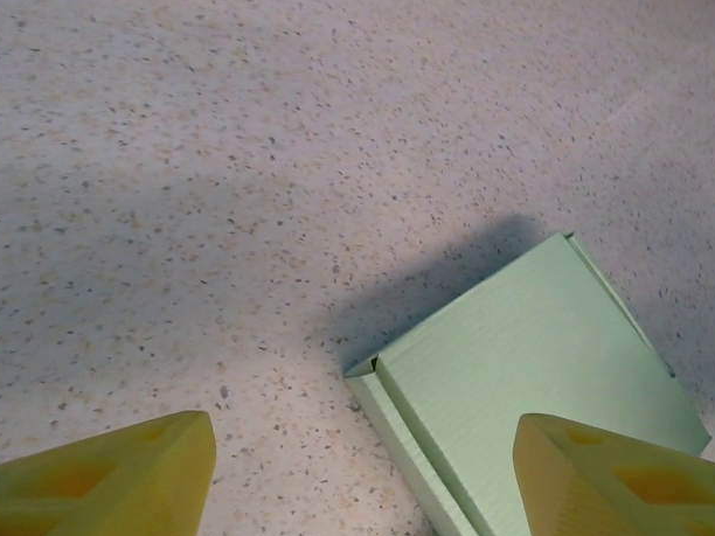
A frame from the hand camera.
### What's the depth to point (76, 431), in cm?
~18.4 centimetres

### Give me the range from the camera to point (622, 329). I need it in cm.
~25.0 centimetres

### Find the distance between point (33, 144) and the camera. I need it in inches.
~8.5 inches

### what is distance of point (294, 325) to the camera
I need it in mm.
~231 millimetres

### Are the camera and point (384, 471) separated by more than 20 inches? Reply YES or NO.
NO

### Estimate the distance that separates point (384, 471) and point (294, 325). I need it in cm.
~8.4 centimetres

